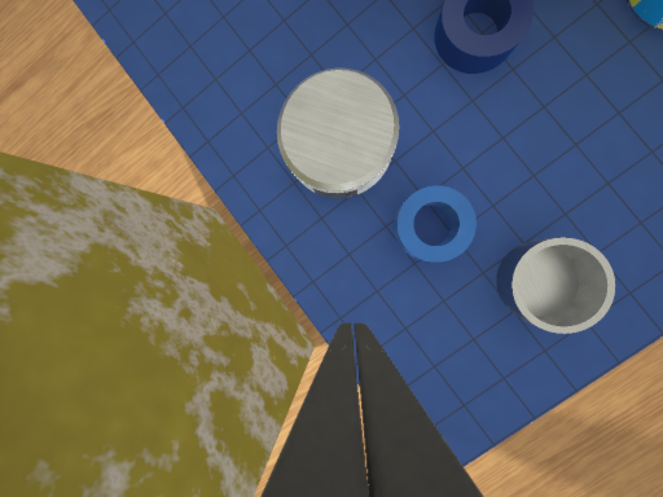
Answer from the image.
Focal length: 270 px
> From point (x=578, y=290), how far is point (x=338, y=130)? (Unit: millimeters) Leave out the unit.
211
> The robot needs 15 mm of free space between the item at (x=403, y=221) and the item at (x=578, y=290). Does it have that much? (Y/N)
Y.
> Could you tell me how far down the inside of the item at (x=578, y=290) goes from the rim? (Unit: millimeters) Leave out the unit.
21
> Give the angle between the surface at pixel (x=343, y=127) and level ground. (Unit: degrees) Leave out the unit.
0
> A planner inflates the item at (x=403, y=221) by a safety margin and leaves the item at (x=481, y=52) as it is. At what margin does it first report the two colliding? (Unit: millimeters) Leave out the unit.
94
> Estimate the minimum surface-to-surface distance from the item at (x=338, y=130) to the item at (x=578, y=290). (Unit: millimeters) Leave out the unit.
111
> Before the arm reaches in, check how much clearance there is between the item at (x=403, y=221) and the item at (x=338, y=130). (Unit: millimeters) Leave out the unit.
26
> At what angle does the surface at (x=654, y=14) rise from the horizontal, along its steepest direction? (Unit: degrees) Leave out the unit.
90
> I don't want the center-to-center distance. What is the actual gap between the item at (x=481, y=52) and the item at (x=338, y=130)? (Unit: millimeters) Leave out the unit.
60
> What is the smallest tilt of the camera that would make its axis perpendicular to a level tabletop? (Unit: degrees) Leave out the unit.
5
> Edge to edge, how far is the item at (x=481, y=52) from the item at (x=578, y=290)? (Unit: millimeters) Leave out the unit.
133
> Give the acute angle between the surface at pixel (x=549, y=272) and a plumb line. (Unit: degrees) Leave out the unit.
90
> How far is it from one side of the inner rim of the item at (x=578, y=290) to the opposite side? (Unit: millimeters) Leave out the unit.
55
